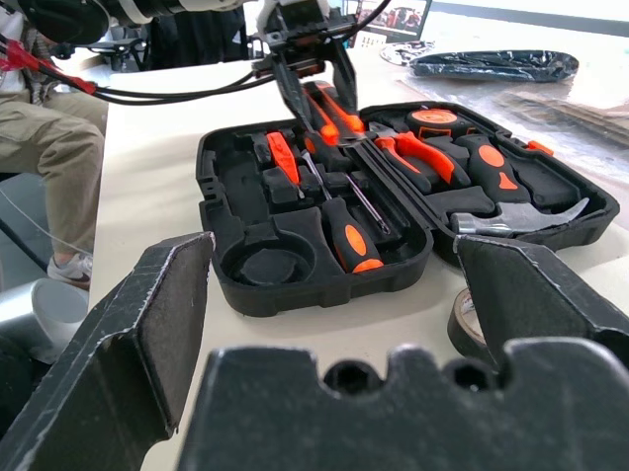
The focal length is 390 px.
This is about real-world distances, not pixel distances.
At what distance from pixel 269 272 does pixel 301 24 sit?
21.7 cm

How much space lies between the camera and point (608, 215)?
0.881 feet

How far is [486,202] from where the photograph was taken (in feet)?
0.961

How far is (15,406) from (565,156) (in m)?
0.548

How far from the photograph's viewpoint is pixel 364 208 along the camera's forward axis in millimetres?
305

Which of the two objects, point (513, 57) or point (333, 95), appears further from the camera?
point (513, 57)

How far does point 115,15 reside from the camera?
13.89 inches

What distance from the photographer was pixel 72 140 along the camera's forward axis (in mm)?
1167

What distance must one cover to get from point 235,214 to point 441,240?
15.5 centimetres

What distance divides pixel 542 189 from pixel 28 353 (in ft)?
1.564

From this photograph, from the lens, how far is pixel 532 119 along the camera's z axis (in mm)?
479

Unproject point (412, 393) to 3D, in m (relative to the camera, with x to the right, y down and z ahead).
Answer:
(0.011, 0.018, 0.046)

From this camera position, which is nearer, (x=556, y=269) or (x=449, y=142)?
(x=556, y=269)

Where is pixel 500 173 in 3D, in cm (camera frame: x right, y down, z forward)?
(15.1, -5.0, 31.9)

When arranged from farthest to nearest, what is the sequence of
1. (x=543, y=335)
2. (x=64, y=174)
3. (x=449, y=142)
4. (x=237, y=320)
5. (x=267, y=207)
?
(x=64, y=174) > (x=449, y=142) > (x=267, y=207) > (x=237, y=320) > (x=543, y=335)

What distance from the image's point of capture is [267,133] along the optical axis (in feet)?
1.337

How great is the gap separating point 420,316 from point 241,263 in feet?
0.382

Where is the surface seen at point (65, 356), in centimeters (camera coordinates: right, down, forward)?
(-3.6, 1.8, 5.7)

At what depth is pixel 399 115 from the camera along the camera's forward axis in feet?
1.447

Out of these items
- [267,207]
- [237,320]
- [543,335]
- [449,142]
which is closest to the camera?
[543,335]

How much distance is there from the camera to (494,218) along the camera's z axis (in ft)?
0.914

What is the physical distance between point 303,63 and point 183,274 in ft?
1.077

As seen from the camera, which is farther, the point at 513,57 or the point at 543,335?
the point at 513,57
